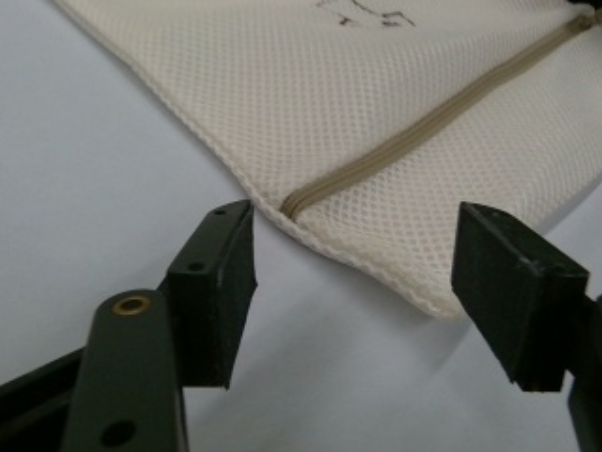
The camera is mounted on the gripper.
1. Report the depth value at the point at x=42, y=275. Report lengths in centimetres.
14.3
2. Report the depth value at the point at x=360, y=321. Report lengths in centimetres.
14.6
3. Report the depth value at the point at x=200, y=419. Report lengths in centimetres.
12.2
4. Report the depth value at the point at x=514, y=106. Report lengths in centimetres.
23.8
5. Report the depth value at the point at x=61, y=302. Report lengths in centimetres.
13.8
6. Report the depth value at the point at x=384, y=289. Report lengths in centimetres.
15.3
